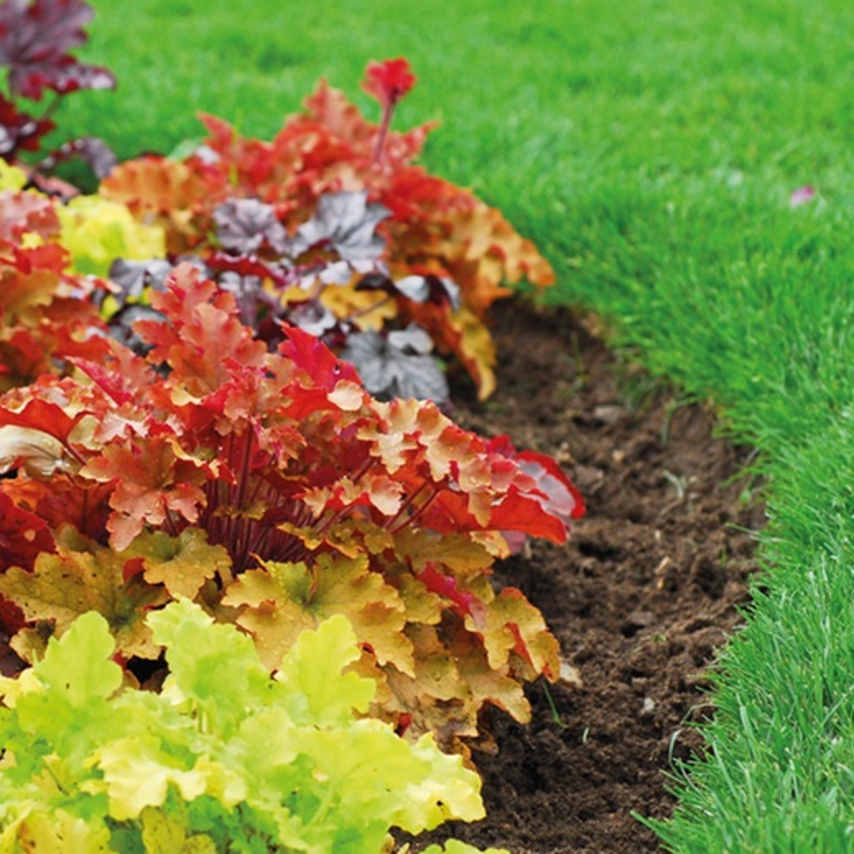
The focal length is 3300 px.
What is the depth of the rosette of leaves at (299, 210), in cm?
253.4
